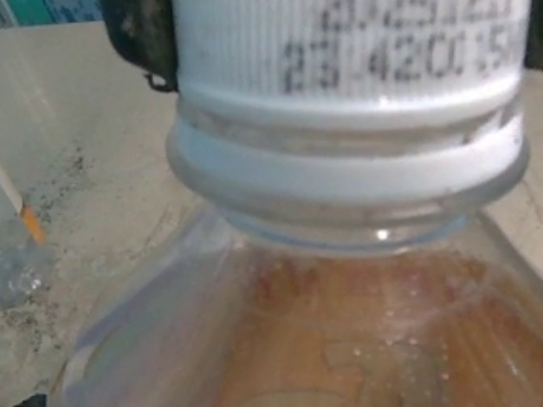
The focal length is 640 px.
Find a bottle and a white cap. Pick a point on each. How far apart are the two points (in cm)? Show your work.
Bottle: at (338, 394), depth ≈ 5.5 cm
White cap: at (338, 25), depth ≈ 4.0 cm
Difference across the image ≈ 2.8 cm
Depth difference = 5.5 - 4.0 = 1.5 cm
Straight-line distance = √(difference across the image² + depth difference²) = √(2.8² + 1.5²) = 3.2 cm
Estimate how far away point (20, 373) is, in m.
0.361
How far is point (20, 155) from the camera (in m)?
0.525
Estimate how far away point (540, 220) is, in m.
0.378
